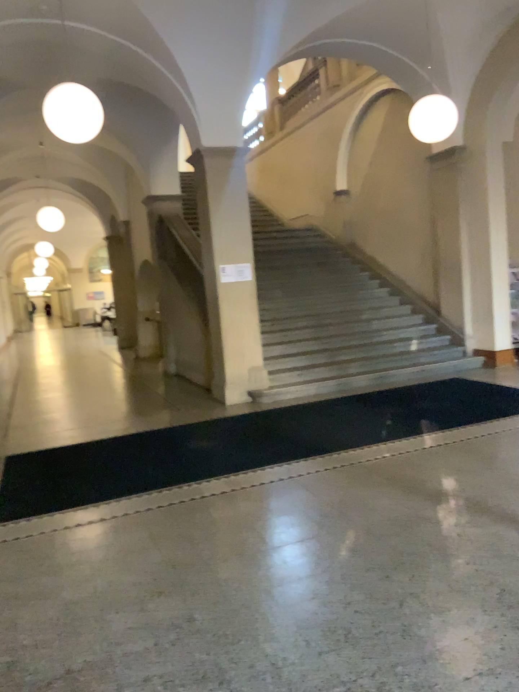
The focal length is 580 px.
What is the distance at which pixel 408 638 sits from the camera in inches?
96.9

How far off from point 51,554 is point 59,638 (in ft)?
3.15

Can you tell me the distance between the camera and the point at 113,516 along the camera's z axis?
4059 mm

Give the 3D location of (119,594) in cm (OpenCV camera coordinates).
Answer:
(-72, 133, 300)

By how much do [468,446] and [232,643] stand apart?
304cm

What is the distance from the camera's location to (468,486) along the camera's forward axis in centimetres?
405

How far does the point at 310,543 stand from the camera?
3398 millimetres

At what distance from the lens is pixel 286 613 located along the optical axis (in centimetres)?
271

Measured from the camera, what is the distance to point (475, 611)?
261cm

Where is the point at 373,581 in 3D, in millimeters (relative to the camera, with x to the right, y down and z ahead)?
(580, 1227, 2918)

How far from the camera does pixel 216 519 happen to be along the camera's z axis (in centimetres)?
387

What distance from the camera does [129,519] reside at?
399cm

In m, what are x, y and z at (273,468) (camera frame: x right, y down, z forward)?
(0.12, 1.08, 4.84)

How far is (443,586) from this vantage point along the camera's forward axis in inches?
111
